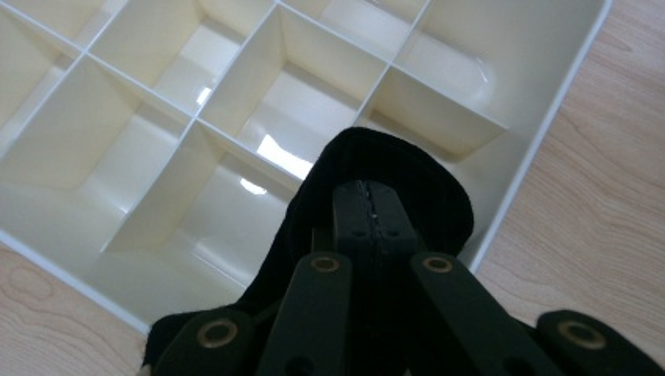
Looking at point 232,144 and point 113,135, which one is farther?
point 113,135

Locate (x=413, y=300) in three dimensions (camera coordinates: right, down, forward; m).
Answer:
(0.017, 0.023, 0.072)

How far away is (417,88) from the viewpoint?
153 mm

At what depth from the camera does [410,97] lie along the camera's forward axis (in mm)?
163

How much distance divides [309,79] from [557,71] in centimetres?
12.2

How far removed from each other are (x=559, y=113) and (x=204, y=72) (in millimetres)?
210

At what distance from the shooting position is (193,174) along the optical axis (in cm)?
16.9

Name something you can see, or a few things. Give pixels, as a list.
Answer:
- black cloth (427, 184)

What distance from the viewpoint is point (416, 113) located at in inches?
6.80

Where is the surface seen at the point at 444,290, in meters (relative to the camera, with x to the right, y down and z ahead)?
(0.021, 0.019, 0.064)

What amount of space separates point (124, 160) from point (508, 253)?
0.218 meters

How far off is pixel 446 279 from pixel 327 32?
4.94 inches

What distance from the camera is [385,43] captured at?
0.667 ft

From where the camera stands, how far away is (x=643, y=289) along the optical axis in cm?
18.3

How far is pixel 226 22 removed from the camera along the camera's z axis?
199 millimetres

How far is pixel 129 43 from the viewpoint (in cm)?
16.6

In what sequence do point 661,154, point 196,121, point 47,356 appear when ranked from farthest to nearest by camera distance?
point 661,154, point 47,356, point 196,121

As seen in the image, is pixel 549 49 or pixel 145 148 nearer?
pixel 549 49
